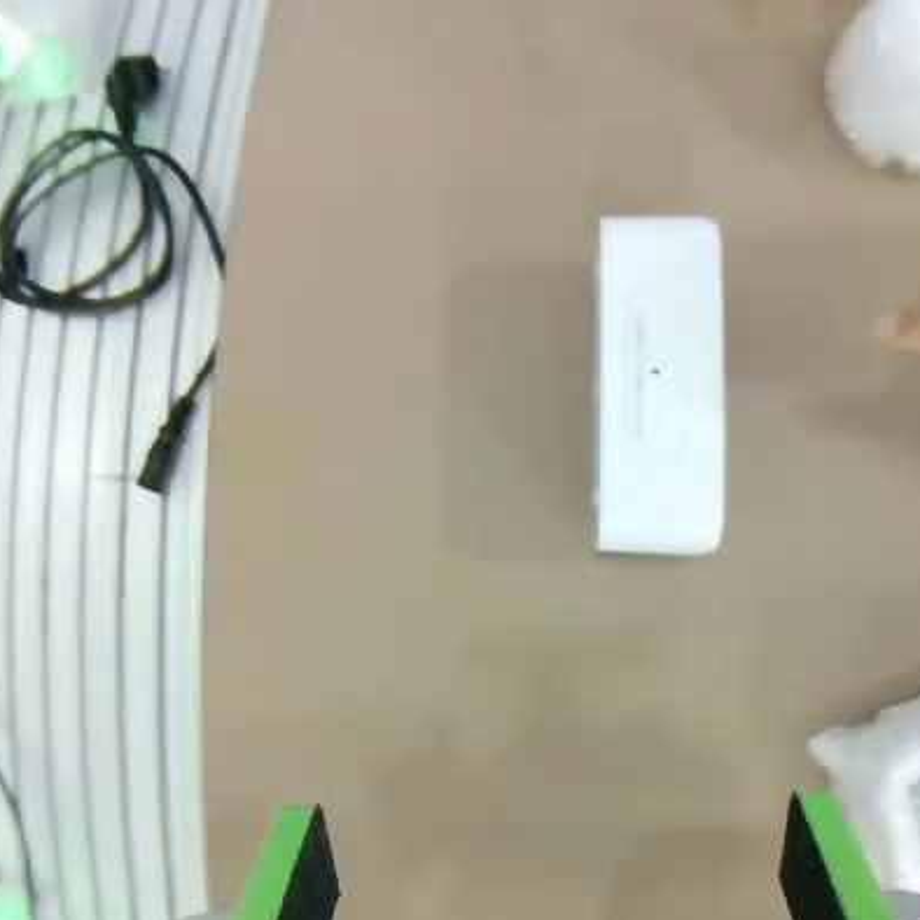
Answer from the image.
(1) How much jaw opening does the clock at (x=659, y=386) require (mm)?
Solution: Just about 49 mm.
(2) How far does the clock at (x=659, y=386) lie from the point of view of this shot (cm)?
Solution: Depth: 31.1 cm.
